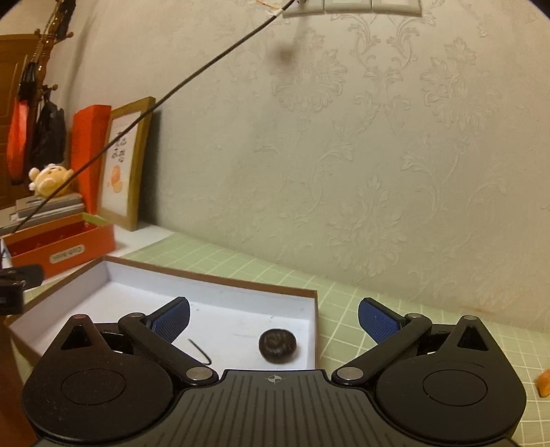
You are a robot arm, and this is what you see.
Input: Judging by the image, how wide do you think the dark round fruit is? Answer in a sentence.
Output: The span of the dark round fruit from edge to edge is 3.9 cm.
